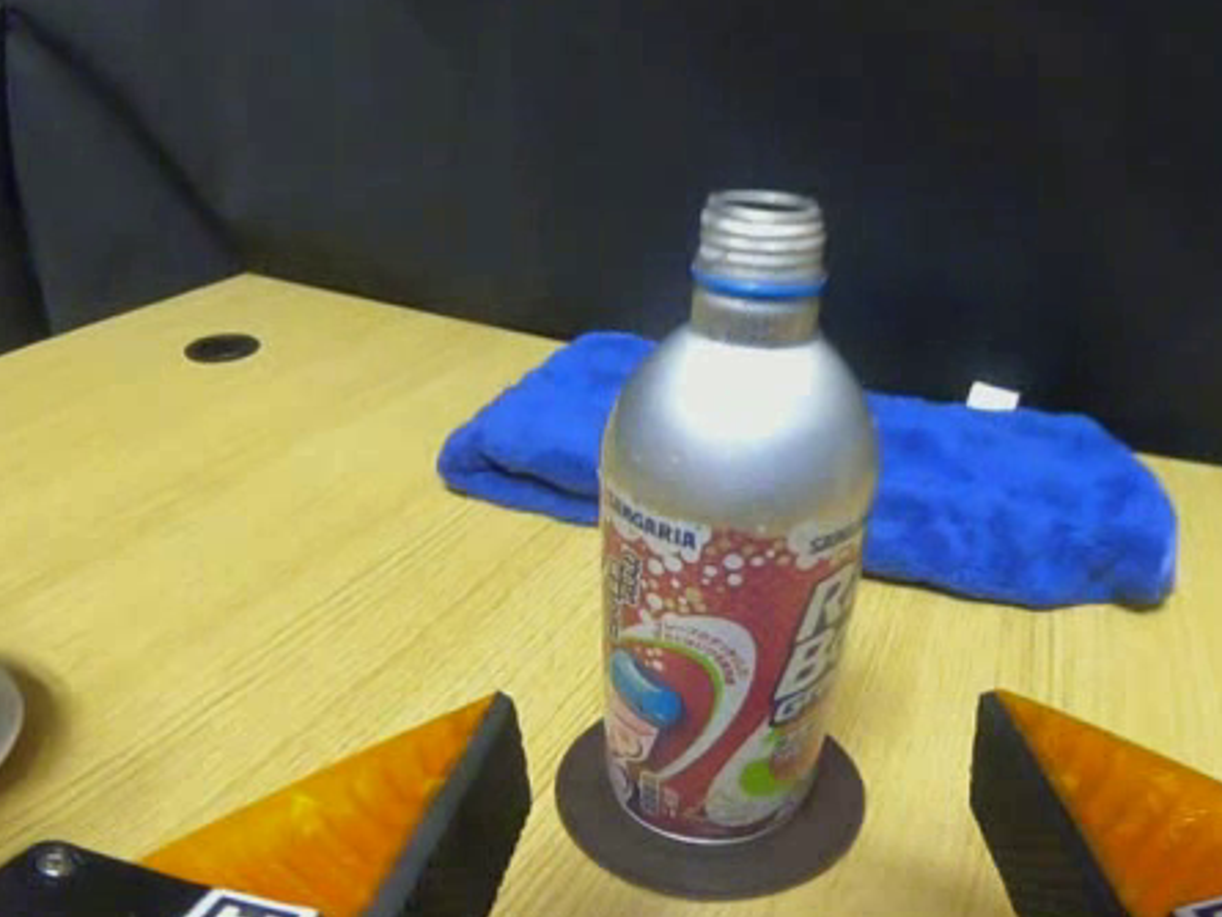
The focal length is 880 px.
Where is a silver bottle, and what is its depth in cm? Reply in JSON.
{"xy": [737, 459], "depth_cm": 15.2}
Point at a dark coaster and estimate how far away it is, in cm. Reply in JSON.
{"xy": [712, 871], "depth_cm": 19.6}
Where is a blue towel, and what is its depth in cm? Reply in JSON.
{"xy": [1017, 520], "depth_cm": 35.0}
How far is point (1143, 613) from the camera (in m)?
0.327
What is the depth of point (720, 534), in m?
0.153
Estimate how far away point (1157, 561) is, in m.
0.320
